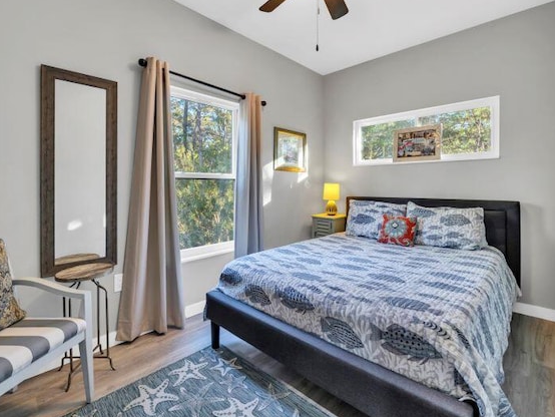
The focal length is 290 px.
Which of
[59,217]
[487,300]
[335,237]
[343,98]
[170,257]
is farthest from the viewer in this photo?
[343,98]

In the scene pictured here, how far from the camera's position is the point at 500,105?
281 cm

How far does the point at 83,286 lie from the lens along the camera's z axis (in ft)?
7.14

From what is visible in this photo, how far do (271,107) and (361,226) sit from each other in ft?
5.71

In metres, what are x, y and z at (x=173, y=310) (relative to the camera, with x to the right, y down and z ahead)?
(-0.89, 0.87, 2.57)

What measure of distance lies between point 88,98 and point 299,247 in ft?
6.73

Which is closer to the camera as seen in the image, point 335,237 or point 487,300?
point 487,300

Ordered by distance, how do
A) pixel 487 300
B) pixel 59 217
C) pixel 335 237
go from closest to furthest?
pixel 487 300 → pixel 59 217 → pixel 335 237

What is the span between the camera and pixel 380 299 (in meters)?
1.52

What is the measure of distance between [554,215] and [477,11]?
2.00m

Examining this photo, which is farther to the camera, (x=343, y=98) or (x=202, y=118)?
(x=343, y=98)

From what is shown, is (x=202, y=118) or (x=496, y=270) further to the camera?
(x=202, y=118)

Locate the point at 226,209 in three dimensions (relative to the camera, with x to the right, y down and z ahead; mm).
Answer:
(-550, 0, 3183)

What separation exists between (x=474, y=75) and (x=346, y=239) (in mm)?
2144

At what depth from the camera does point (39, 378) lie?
1.92 meters

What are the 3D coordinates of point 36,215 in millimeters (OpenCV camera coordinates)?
(-1587, 39, 1939)

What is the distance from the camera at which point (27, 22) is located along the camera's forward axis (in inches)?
72.2

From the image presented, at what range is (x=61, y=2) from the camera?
77.1 inches

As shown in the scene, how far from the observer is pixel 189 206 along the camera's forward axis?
9.39 feet

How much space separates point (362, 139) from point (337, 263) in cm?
225

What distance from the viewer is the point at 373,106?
3.70 meters

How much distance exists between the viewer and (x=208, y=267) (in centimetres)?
301

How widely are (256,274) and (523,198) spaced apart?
2.63 meters
